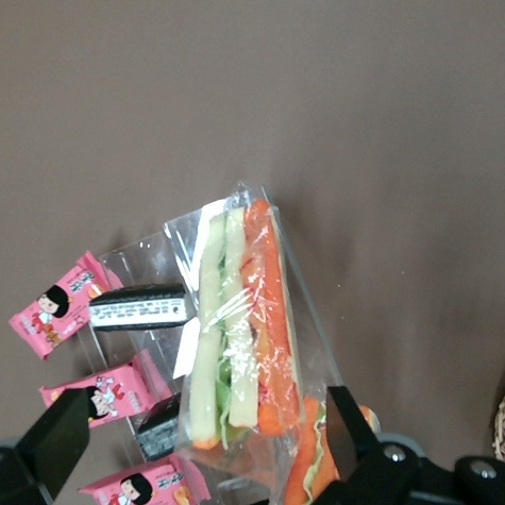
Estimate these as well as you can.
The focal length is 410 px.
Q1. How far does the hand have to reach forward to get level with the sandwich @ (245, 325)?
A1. 5.7 cm.

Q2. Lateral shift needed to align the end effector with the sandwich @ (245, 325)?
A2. Right: 1.4 cm.

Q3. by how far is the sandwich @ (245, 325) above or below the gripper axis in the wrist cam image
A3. Up: 0.7 cm.

